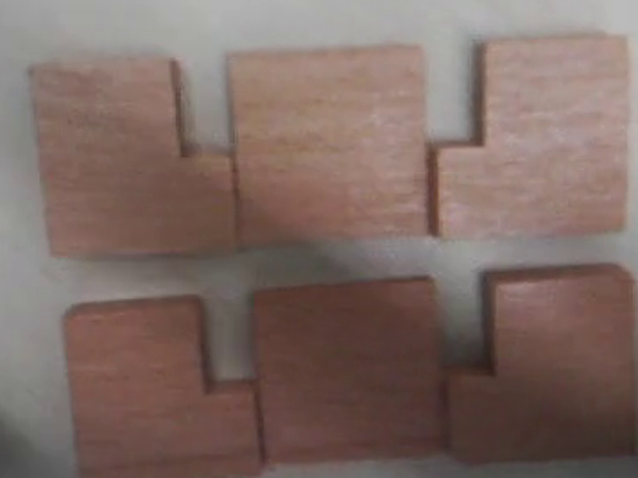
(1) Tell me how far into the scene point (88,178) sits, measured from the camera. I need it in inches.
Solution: approx. 4.4 in
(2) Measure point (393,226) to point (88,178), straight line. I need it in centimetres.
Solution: approx. 4.0 cm
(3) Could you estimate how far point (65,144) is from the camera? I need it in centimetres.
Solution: approx. 11.0 cm
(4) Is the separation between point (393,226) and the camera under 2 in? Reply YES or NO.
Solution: NO
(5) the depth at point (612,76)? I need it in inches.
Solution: approx. 4.5 in
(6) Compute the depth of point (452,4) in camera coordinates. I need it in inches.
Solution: approx. 4.6 in
